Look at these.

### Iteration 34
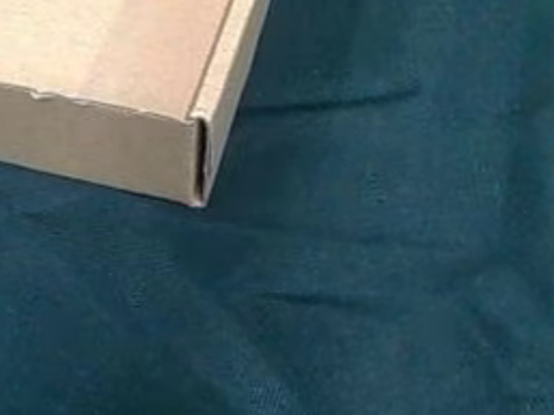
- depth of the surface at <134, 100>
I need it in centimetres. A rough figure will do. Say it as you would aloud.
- twenty-seven centimetres

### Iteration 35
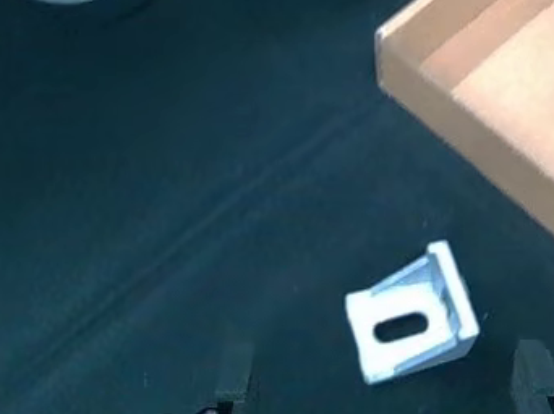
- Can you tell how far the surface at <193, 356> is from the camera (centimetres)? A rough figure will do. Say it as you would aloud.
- twenty-six centimetres

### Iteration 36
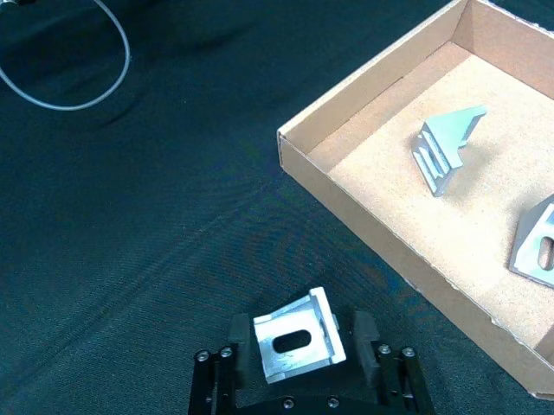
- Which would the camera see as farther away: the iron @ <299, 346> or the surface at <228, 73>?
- the surface at <228, 73>
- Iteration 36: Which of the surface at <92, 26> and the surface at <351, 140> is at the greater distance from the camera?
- the surface at <92, 26>
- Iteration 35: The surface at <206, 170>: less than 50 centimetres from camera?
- yes
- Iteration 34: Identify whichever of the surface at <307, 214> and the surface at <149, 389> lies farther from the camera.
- the surface at <307, 214>
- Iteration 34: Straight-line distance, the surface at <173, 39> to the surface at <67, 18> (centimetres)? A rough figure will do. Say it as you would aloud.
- four centimetres
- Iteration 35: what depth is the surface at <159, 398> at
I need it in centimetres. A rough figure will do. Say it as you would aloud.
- twenty-six centimetres
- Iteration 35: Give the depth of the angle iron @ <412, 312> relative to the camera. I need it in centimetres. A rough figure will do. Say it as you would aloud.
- twenty-five centimetres
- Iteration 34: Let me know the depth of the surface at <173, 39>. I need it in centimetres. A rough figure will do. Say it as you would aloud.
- twenty-eight centimetres
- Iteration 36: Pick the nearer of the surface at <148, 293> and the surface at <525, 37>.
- the surface at <148, 293>
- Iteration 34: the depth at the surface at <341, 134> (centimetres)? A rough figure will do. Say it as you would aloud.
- twenty-seven centimetres
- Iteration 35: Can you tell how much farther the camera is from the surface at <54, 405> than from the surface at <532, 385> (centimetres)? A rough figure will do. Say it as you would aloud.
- twelve centimetres
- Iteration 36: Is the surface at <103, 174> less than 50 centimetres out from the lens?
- yes
